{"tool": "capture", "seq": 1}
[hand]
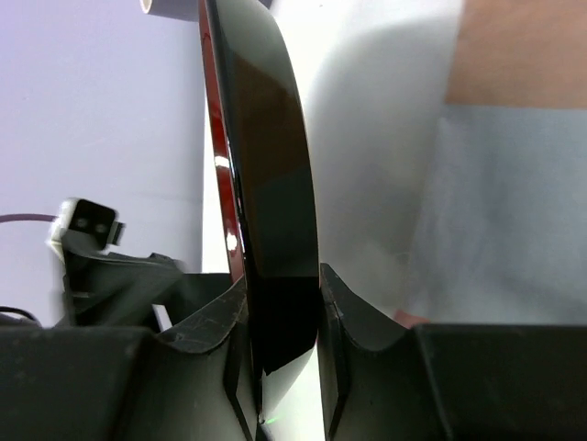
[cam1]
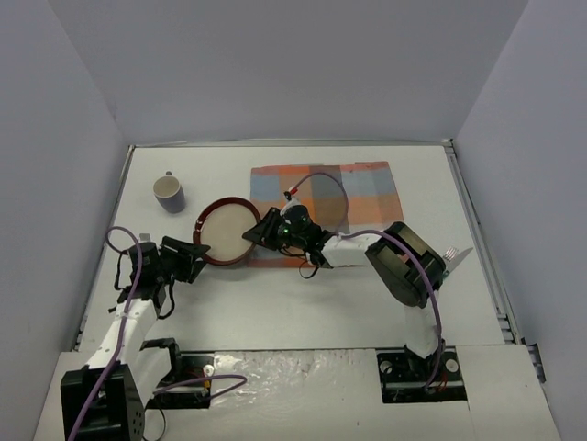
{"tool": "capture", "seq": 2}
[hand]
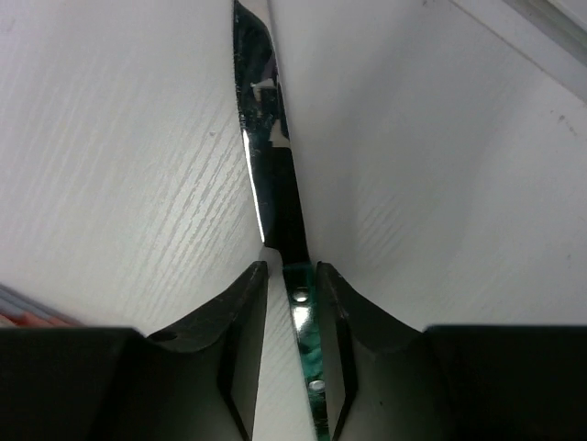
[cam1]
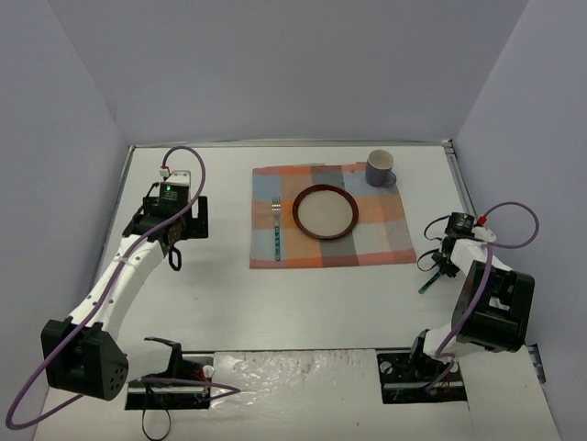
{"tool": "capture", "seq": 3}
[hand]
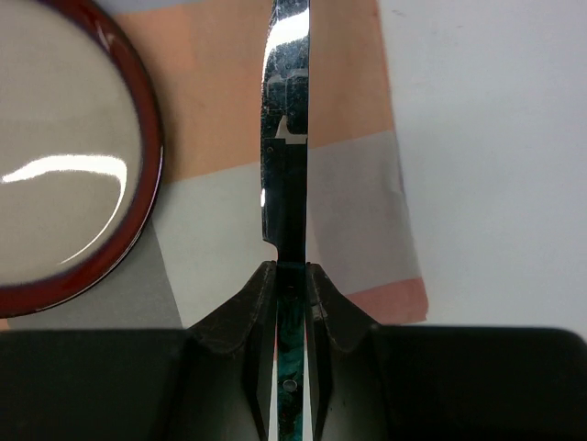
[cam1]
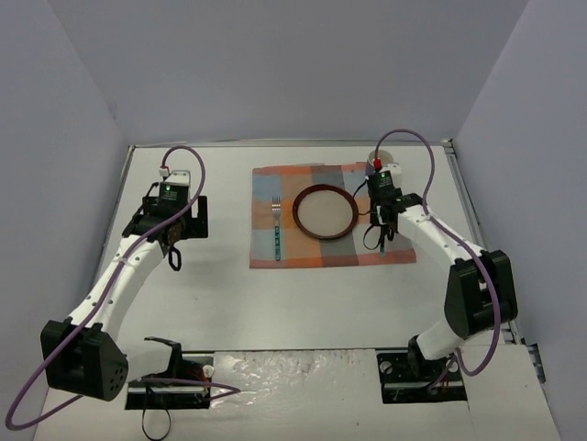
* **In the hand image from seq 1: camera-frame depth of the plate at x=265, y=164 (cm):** 9.4
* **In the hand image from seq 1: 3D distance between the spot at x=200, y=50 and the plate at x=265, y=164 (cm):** 51.5
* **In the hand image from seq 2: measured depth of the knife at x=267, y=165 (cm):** 13.6
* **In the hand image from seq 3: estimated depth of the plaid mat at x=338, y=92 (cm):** 23.4
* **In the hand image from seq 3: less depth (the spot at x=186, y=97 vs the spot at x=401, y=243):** spot at x=186, y=97
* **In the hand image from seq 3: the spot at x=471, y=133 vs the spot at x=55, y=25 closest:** spot at x=55, y=25
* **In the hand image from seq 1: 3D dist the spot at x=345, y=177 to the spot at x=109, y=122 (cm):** 41.0
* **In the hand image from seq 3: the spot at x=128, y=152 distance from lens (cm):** 22.0
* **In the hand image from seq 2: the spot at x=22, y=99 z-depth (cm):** 13.2
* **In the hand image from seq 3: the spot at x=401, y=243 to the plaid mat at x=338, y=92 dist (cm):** 11.2
